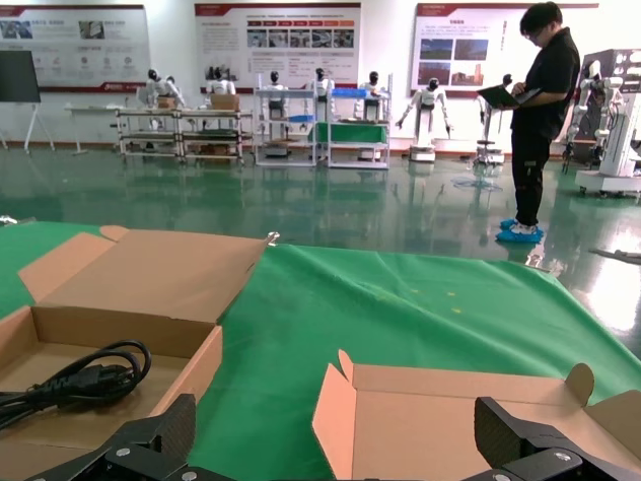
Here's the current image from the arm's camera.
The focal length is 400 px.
**how about the spot at pixel (20, 361), is it farther than 0.35 meters from the camera
Reply YES or NO.**
YES

**distance from camera to the spot at pixel (386, 214)?**
3.28 meters

**Figure out whether the person located at (539, 120) or the spot at pixel (147, 340) is nearer the camera.**
the spot at pixel (147, 340)

